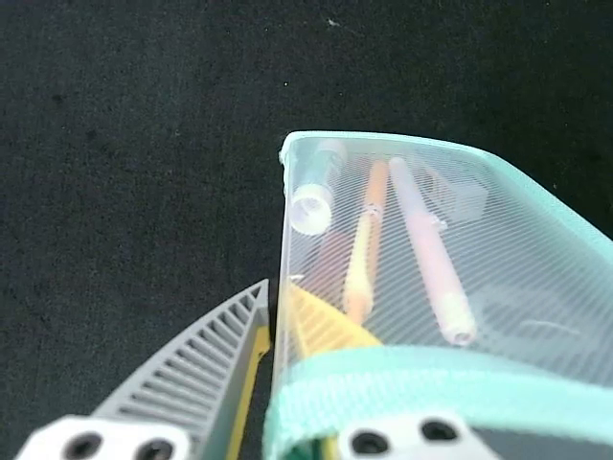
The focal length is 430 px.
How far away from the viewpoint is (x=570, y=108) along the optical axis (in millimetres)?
234

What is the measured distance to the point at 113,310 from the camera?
241 mm

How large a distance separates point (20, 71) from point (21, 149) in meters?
0.041

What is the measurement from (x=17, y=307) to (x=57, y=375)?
0.044 metres

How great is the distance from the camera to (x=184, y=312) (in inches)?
9.51

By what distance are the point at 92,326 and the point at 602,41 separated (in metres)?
0.317

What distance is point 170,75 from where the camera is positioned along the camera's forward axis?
0.230 metres

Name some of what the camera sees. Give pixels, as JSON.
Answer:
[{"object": "white capped tube", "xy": [313, 204]}, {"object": "pale pink pen", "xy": [429, 251]}, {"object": "orange pen", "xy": [362, 251]}]

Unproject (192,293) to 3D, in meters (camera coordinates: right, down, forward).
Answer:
(-0.057, 0.038, 0.240)

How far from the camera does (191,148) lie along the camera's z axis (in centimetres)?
23.3

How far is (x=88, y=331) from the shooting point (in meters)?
0.242

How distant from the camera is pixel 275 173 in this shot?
9.26 inches

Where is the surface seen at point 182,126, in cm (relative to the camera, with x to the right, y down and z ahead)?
(-6.1, -5.2, 23.2)

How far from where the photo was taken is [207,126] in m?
0.233

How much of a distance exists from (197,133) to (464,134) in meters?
0.142
